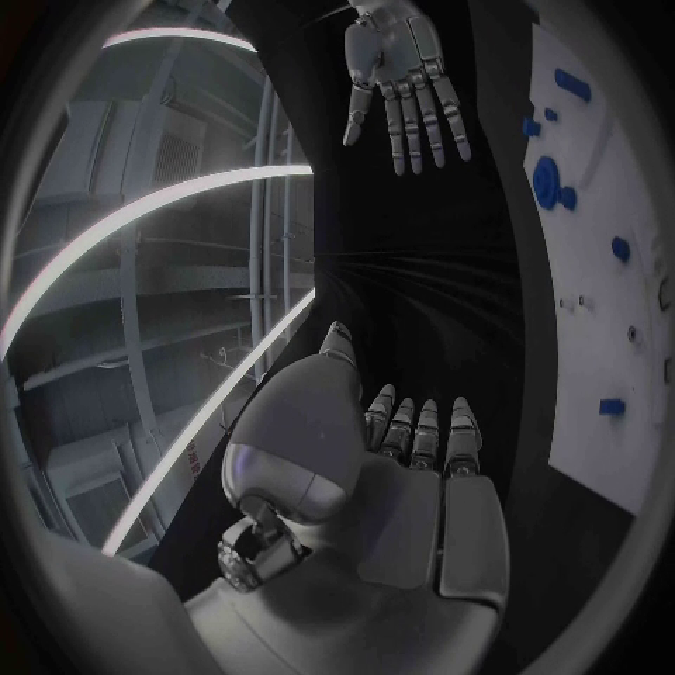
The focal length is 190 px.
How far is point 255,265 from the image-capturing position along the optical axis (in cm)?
232.8

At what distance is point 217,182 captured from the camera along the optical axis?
1.27 m

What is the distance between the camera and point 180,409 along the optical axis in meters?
1.86

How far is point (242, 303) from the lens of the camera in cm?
249.2

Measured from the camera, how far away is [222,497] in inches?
23.02

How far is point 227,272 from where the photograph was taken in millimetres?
2057

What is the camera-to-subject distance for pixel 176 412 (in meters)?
1.79

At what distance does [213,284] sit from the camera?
1901 mm
